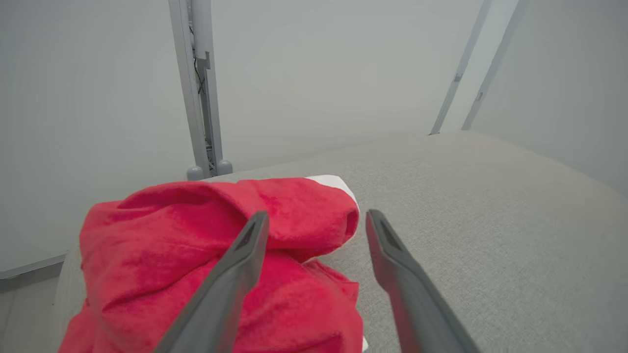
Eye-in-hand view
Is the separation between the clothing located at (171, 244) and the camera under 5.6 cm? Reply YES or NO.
NO
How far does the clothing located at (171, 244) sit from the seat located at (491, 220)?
38.4 cm
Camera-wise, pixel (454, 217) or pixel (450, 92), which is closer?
Pixel (454, 217)
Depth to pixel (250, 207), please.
12.3 cm
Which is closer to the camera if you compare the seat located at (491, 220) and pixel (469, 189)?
The seat located at (491, 220)
